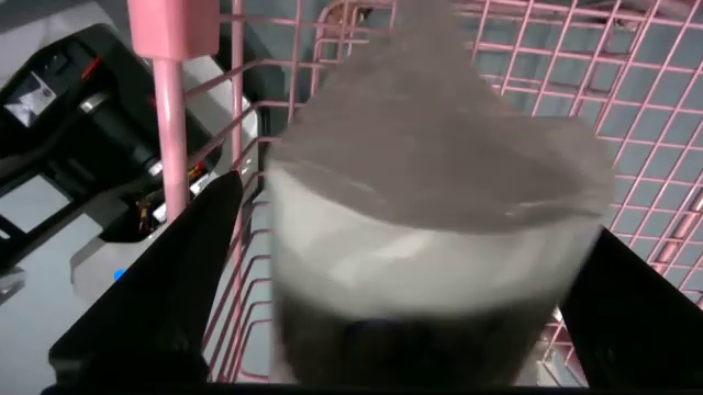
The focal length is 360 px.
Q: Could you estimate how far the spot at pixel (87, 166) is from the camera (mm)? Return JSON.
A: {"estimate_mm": 623}
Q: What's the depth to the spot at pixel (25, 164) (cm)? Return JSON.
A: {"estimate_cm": 58.7}
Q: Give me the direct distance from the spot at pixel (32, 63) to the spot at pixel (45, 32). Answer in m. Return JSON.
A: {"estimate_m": 0.095}
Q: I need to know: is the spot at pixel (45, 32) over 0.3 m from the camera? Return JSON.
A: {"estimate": true}
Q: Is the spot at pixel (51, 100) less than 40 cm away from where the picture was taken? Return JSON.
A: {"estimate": false}
